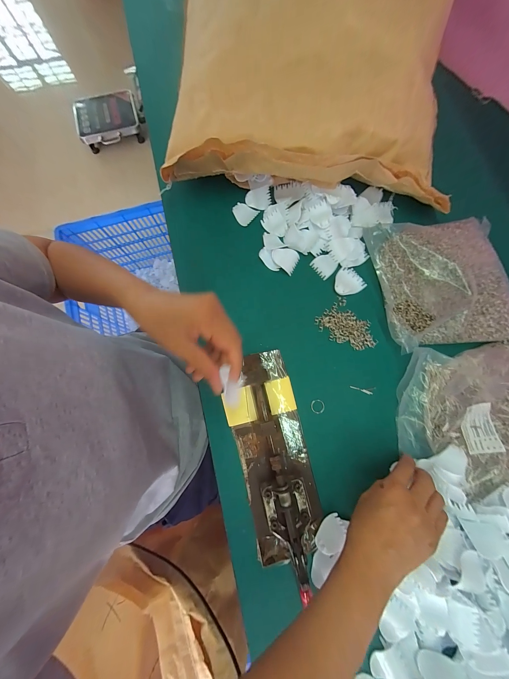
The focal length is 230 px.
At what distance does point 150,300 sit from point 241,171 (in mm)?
291

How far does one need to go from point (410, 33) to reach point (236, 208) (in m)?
0.334

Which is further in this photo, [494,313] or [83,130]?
[83,130]

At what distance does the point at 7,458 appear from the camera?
0.511 feet

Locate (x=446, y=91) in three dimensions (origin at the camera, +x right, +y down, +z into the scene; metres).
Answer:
(0.428, -0.552, 0.506)

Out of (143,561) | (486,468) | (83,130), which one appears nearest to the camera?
(486,468)

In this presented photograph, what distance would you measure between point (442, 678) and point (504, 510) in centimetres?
20.5

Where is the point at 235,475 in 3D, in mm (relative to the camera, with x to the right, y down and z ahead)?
(-27, 199, 333)

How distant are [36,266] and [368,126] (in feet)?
1.634

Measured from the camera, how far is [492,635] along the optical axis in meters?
0.251

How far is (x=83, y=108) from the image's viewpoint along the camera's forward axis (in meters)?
1.190

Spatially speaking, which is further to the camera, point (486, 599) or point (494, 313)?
point (494, 313)

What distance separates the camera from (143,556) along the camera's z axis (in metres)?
0.442

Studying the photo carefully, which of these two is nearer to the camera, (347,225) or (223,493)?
(223,493)

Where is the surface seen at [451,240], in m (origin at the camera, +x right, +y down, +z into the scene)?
(0.325, -0.163, 0.376)

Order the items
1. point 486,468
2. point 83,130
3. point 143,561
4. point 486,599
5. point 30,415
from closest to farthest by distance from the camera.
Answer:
point 30,415 < point 486,599 < point 486,468 < point 143,561 < point 83,130

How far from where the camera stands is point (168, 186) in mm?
401

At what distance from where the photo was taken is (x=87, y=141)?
3.851 feet

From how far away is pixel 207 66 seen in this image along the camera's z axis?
0.367 meters

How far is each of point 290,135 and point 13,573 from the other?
0.532 m

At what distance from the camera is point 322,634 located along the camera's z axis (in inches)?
8.34

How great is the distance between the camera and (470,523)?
1.005 feet

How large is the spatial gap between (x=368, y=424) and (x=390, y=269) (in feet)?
0.871
